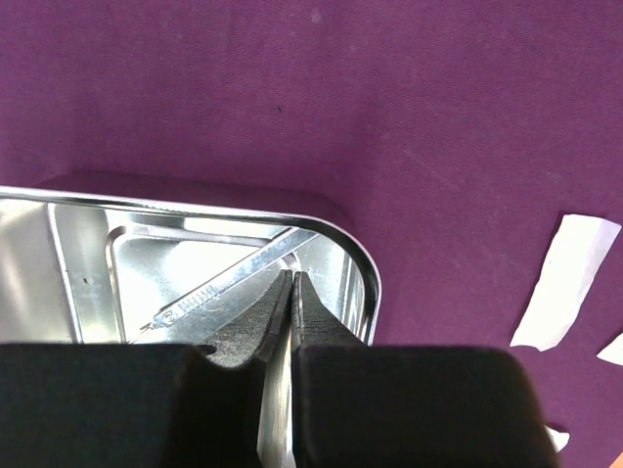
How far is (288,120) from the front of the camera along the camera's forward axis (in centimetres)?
15.0

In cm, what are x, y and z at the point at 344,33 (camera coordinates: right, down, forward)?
(1.2, -7.2, 13.6)

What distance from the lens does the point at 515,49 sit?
13.4 centimetres

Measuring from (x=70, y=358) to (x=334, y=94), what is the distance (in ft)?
0.435

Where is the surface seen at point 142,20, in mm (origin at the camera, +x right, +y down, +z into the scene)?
(-63, -79, 138)

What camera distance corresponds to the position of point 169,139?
0.157 m

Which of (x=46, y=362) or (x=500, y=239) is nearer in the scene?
(x=46, y=362)

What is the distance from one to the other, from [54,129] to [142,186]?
0.154ft

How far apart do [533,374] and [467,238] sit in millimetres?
89

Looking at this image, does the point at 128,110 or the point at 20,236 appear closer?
the point at 128,110

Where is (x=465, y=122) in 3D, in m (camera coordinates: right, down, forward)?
(0.059, -0.043, 0.146)

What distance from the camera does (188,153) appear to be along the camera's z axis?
15.9cm

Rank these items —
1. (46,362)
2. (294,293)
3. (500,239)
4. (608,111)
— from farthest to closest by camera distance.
1. (500,239)
2. (608,111)
3. (294,293)
4. (46,362)

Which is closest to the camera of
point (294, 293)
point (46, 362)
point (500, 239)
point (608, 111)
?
point (46, 362)

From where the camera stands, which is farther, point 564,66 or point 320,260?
point 320,260

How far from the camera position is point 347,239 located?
0.401ft

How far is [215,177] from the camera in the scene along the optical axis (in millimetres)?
163

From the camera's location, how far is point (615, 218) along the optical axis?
15.7cm

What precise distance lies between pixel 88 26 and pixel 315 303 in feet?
0.437

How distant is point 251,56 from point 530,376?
202 mm

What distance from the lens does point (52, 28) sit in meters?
0.142

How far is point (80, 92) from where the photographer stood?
15.1cm
